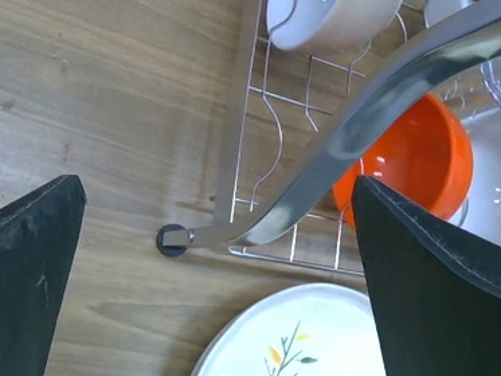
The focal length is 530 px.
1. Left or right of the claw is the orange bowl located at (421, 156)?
right
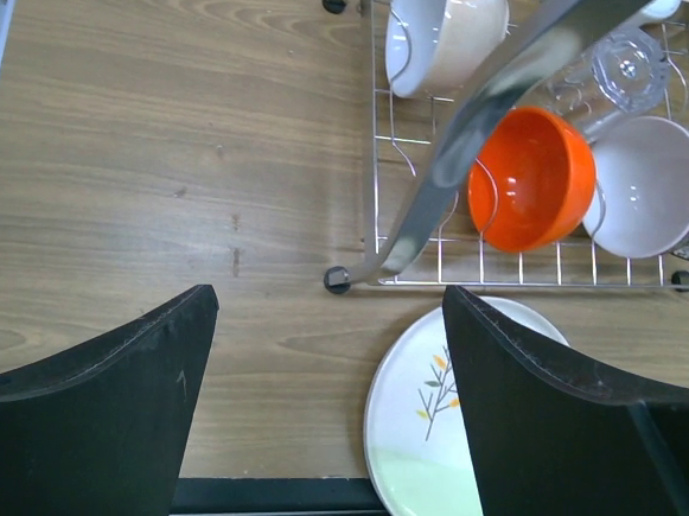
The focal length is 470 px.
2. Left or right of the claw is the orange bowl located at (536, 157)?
right
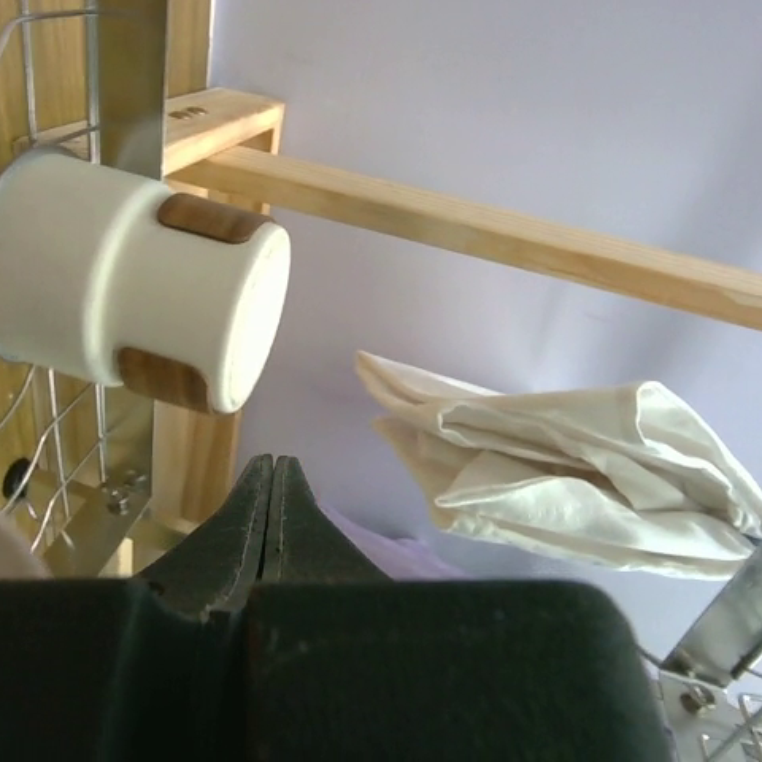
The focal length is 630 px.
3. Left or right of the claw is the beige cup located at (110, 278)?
left
